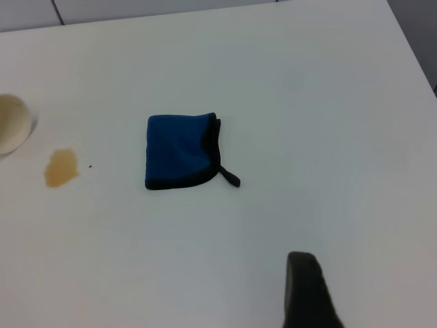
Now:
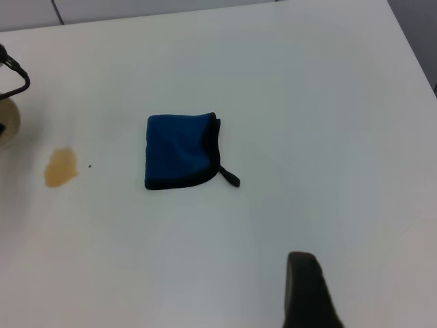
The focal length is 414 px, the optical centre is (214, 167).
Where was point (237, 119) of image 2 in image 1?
[238, 120]
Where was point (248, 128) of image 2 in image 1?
[249, 128]
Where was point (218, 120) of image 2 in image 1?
[219, 120]
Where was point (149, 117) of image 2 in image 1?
[150, 118]
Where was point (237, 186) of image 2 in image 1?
[238, 186]
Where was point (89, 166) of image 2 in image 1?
[90, 166]
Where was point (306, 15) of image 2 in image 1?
[306, 15]
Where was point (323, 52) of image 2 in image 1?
[323, 52]
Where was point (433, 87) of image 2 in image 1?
[434, 87]
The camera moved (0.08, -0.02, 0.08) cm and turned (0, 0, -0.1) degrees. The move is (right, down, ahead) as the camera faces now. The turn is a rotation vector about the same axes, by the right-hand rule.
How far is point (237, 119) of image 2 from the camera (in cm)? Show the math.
Match in image 1: (238, 120)
Lens distortion: small
Corrected for the turn = (238, 120) rotated by (0, 0, 0.1) degrees = (238, 120)
Shift in x = 238 - 237 = 1 px, too small to triangulate
Depth ≈ 63.2 cm
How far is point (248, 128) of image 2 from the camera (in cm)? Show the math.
Match in image 1: (249, 128)
Lens distortion: small
Corrected for the turn = (249, 128) rotated by (0, 0, 0.1) degrees = (249, 128)
Shift in x = 249 - 248 = 1 px, too small to triangulate
Depth ≈ 62.1 cm
